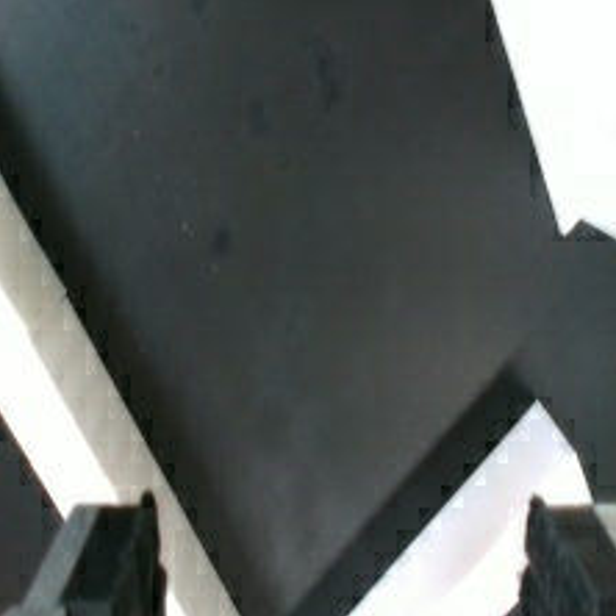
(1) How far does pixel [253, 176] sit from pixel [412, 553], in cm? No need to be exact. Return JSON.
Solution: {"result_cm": 13}
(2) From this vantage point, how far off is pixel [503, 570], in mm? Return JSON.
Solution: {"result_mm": 186}
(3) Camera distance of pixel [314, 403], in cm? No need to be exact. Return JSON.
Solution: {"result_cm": 20}
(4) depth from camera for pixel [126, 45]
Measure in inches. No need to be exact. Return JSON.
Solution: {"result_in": 7}
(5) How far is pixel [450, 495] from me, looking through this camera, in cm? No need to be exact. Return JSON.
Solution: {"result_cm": 21}
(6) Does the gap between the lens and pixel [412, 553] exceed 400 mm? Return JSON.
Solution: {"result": false}
